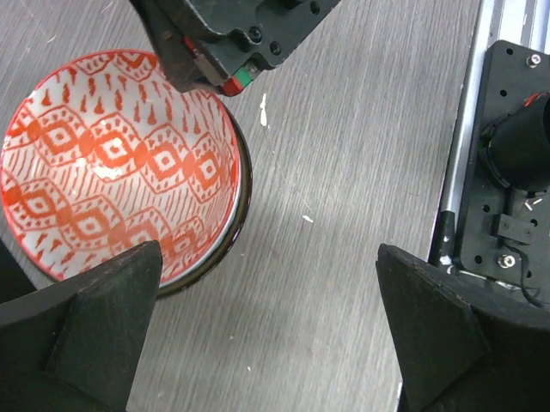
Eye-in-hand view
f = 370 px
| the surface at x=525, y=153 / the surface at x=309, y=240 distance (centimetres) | 16.0 |
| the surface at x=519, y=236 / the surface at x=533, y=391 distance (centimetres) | 25.3 |
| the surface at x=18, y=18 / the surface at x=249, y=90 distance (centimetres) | 18.2 |
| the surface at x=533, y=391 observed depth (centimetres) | 6.1 |
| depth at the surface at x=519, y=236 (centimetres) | 27.3 |
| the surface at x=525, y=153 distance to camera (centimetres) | 25.2 |
